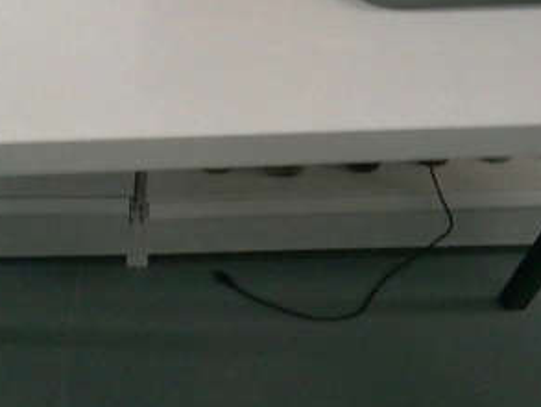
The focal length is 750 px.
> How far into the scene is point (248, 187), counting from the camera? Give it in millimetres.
1368 millimetres
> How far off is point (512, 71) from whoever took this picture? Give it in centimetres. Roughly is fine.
46 centimetres
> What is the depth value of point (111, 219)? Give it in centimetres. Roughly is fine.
133 centimetres
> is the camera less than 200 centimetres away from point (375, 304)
yes
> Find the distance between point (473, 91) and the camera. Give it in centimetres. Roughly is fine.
43 centimetres
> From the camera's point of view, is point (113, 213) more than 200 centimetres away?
no
